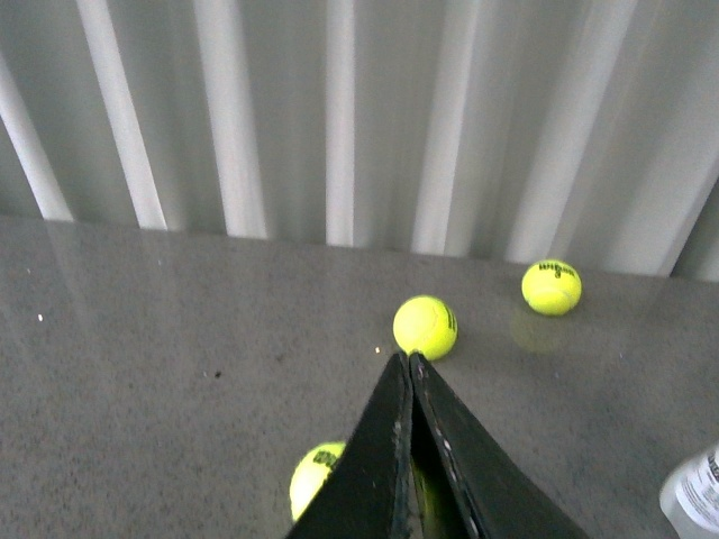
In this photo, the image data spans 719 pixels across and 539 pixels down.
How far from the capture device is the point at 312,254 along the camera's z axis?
2.185 ft

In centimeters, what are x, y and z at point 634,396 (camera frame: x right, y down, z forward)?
(28.5, 12.6, 46.1)

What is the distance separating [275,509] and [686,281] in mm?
667

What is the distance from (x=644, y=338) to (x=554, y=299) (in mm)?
124

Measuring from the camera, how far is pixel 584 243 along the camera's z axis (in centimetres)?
66.9

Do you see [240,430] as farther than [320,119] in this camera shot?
No

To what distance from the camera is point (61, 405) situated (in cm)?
41.0

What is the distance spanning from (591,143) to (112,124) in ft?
2.08

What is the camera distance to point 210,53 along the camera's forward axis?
0.55 metres

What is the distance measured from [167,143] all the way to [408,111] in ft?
1.12

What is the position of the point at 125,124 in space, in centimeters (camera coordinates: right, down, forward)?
(-31.5, -20.5, 59.9)

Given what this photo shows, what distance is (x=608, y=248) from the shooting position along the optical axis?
0.67m

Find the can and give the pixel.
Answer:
(694, 494)

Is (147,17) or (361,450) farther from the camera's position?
(147,17)

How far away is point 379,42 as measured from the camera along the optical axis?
0.53m

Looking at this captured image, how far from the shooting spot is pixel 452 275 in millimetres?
640

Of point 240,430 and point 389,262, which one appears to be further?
point 389,262

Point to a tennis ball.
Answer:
(317, 477)

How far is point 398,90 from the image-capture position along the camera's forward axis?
56.6 centimetres
